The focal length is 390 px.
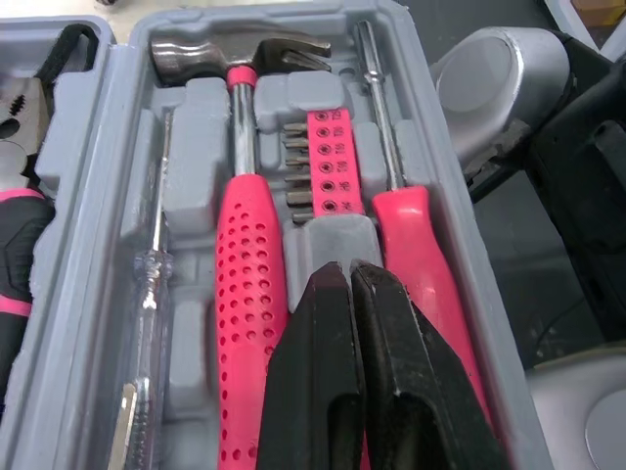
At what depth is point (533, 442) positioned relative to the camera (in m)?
0.09

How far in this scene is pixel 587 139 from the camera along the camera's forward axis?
0.25 metres

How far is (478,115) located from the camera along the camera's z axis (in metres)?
0.27

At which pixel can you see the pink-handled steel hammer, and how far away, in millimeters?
(240, 294), 110 millimeters

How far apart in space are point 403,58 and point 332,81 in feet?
0.10

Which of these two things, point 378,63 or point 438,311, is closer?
point 438,311

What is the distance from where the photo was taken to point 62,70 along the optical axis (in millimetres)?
162

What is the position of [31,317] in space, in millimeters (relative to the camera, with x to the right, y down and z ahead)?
(-79, 22, 106)

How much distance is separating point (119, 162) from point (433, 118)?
0.359 ft

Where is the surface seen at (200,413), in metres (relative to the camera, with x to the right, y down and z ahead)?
(-0.032, 0.049, 0.107)

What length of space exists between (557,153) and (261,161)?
0.756 feet

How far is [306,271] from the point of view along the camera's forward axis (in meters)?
0.11

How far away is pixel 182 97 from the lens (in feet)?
0.50

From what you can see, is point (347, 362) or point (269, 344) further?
point (269, 344)

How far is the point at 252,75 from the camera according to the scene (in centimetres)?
15.3

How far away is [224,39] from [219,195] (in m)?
0.07

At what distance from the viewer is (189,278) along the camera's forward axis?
0.401 ft
